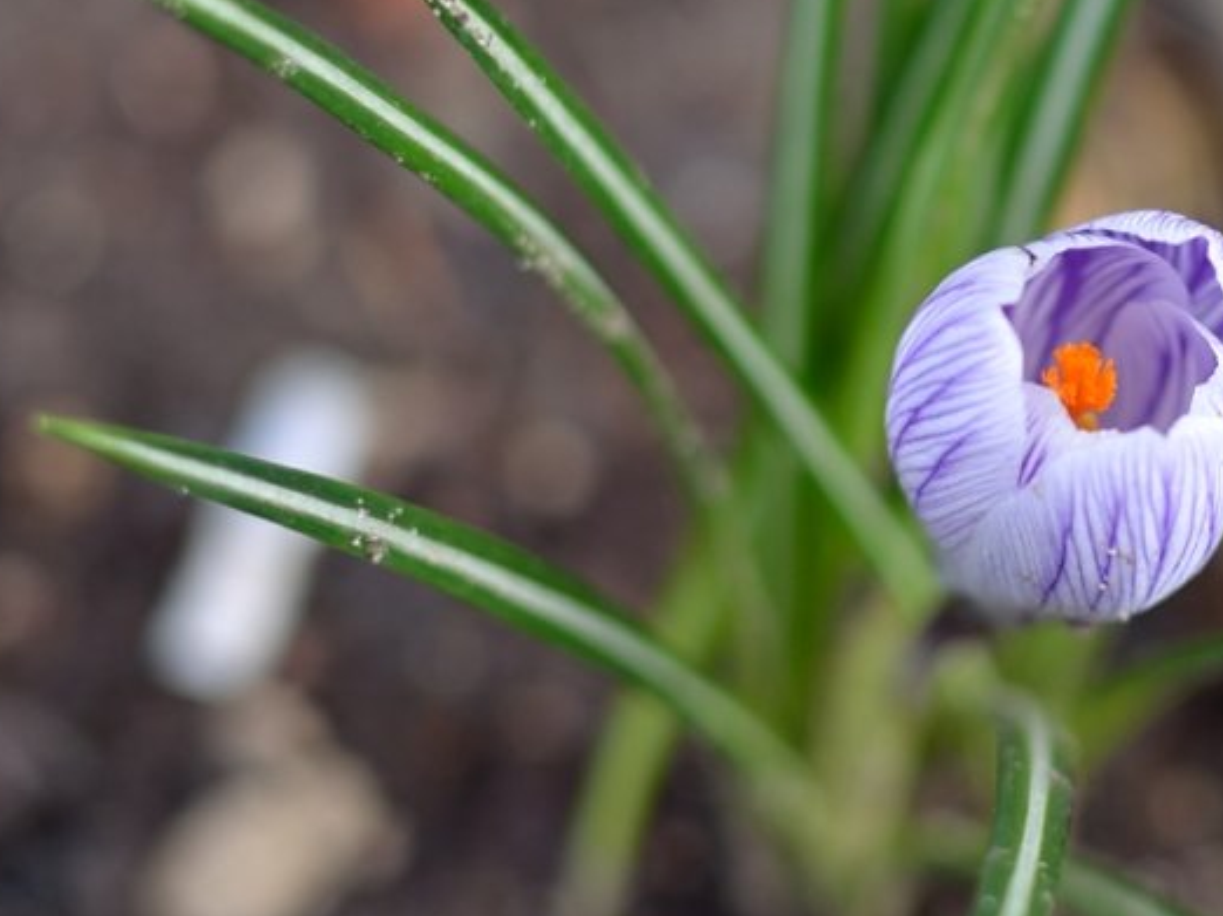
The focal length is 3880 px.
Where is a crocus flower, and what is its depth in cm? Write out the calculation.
Position in the image: (1083, 415)
Edge pixels: (966, 593), (1205, 226)
Size in the image = √((1205 - 966)² + (593 - 226)²) = 438 px
True size ≈ 3.0 cm
Distance from the camera = focal length · true size / size in the image = 3880 · 3.0 / 438 = 26.6 cm
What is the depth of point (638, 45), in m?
0.41
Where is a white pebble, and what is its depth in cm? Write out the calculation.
Position in the image: (251, 551)
Edge pixels: (186, 696), (336, 354)
Size in the image = √((336 - 186)² + (696 - 354)²) = 373 px
True size ≈ 3.5 cm
Distance from the camera = focal length · true size / size in the image = 3880 · 3.5 / 373 = 36.4 cm
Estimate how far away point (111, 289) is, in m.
0.39
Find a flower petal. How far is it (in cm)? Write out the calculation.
Position in the image: (959, 397)
Edge pixels: (938, 547), (980, 256)
Size in the image = √((980 - 938)² + (547 - 256)²) = 294 px
True size ≈ 2.0 cm
Distance from the camera = focal length · true size / size in the image = 3880 · 2.0 / 294 = 26.4 cm
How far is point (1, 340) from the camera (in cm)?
38.1
